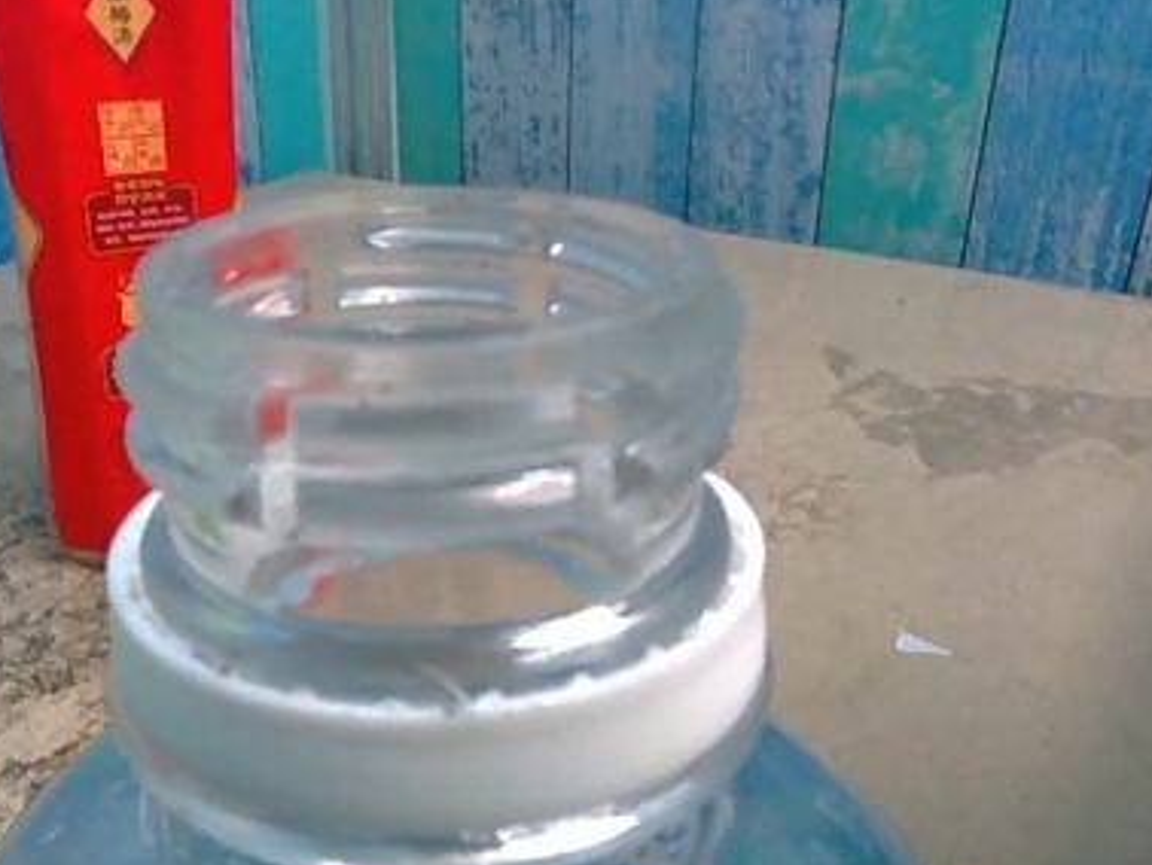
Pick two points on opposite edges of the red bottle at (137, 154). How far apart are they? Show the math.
Physical span ≈ 5.4 cm
Opposite edges: (11, 176), (233, 138)
Span in the image = √((233 - 11)² + (176 - 138)²) = 225 px
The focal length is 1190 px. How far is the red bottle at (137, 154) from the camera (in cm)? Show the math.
Distance = focal length · physical span / span in the image = 1190 · 5.4 / 225 = 28.6 cm
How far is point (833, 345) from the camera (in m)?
0.490
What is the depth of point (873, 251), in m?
0.665
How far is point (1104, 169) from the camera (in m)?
0.585
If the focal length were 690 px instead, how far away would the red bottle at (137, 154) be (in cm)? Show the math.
Distance = focal length · physical span / span in the image = 690 · 5.4 / 225 = 16.6 cm
